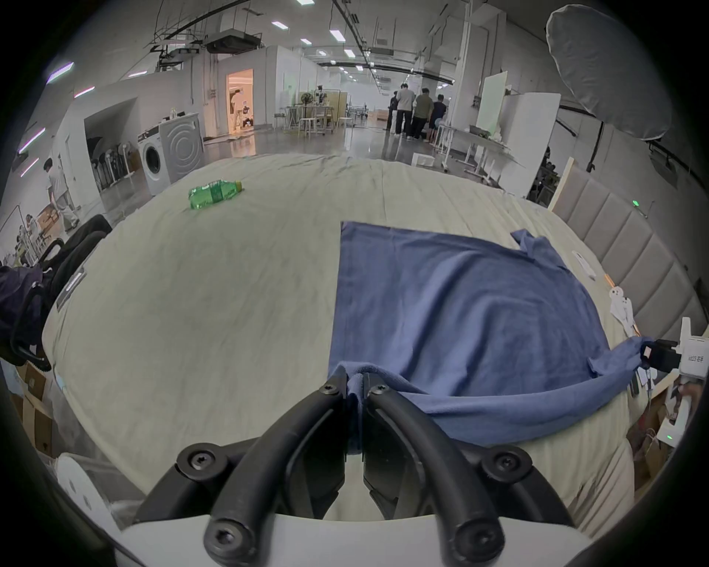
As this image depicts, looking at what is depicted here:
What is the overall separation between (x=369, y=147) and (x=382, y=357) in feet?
13.980

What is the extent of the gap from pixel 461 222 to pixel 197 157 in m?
2.736

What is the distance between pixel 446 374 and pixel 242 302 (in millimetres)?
276

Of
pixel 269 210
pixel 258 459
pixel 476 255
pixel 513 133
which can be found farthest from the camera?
pixel 513 133

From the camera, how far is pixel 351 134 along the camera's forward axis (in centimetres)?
446.7

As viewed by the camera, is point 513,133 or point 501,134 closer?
point 513,133

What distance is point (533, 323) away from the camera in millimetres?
279

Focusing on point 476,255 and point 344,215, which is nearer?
point 476,255

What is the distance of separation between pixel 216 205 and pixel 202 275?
0.939 feet

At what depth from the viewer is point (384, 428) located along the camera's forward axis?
6.9 cm

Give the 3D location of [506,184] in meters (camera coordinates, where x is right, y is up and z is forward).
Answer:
(2.355, 1.548, 2.476)

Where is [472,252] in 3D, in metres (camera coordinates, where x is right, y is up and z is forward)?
(0.241, 0.065, 0.386)

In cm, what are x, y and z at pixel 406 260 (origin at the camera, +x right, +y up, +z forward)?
(8.9, 4.1, 35.4)

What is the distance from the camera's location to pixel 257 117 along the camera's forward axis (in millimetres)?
4807

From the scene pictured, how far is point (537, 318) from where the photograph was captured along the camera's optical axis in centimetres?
28.8

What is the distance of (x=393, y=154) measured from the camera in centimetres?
328.5

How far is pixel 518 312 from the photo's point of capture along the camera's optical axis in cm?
29.5

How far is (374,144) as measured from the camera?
12.570 ft

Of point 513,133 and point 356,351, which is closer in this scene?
point 356,351

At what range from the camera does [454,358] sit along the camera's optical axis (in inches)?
9.21

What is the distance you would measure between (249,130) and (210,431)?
7512mm

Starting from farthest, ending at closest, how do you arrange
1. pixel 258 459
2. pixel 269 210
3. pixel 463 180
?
pixel 463 180
pixel 269 210
pixel 258 459

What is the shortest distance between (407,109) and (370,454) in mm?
6769
